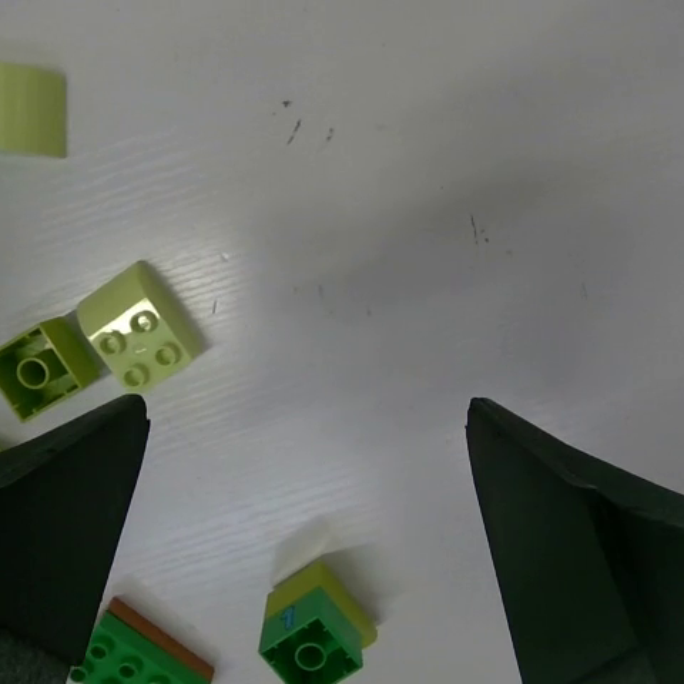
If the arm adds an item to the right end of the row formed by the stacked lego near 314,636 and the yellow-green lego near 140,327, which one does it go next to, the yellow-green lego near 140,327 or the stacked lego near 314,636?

the stacked lego

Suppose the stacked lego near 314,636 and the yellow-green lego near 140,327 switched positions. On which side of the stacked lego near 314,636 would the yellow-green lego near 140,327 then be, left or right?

right

